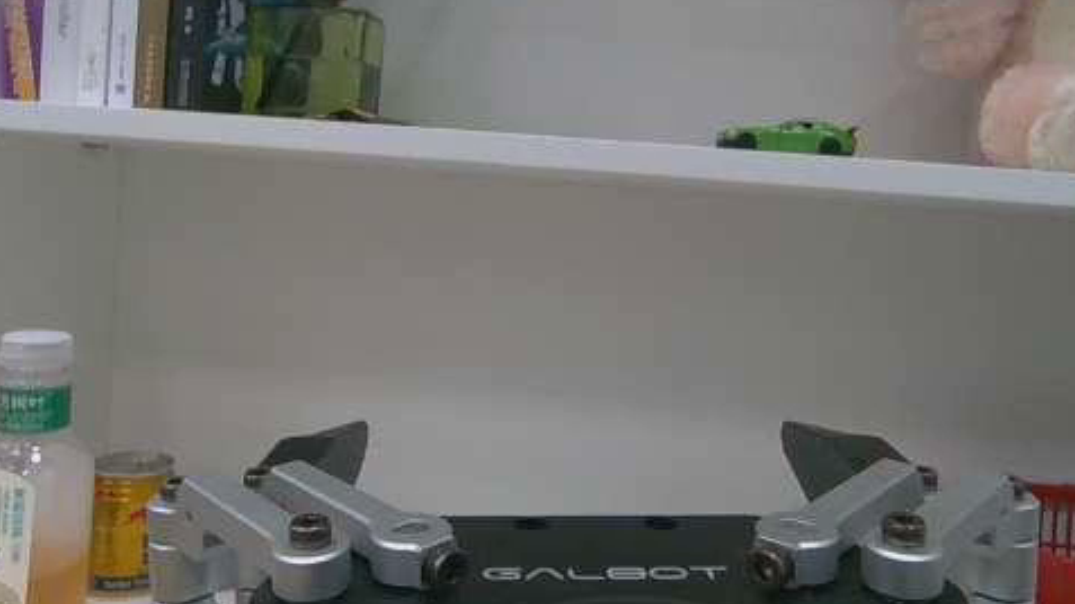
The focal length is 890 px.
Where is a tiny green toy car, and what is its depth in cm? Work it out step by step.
Pixel: (814, 138)
Endpoints: (722, 131), (857, 140)
Size in the image = sqrt((857 - 722)^2 + (140 - 131)^2) = 135 px
Actual size: about 7.9 cm
Depth = focal length * actual size / size in the image = 890 * 7.9 / 135 = 52.1 cm
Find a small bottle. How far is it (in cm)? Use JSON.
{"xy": [28, 483], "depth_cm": 51.1}
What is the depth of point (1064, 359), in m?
0.705
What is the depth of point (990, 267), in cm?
70.7
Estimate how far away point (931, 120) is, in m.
0.707
